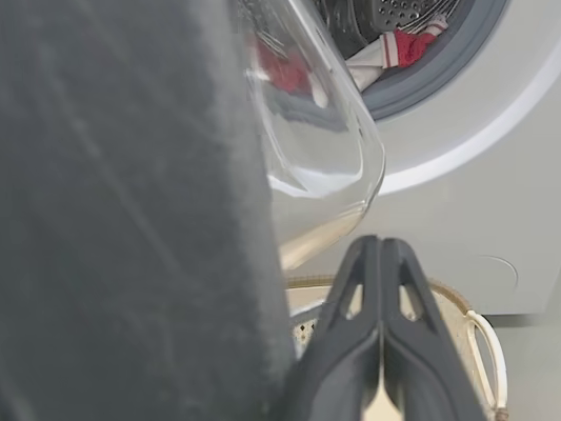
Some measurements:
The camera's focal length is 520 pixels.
In this picture, how far from the camera is pixel <534, 241> in millimetres? Digits only.
542
Distance of pixel <511, 75> from the lens in millimetres? Digits only.
440
What's the camera's distance to pixel <536, 418> in millimetres? Digits only.
543
Could you estimate how far pixel <460, 142> is from the camera in millimetres? Digits only.
484
Could you work out the distance between pixel <511, 75> and pixel <422, 195> in millimetres? Digits only.
145
Can you tell how far pixel <537, 417> is from the camera in millimetres? Digits only.
545
Give me the depth of pixel <473, 73>. Answer in millimetres. Digits only.
445
Estimate the camera's range to pixel <422, 195>. Answer in millimetres. Digits only.
511
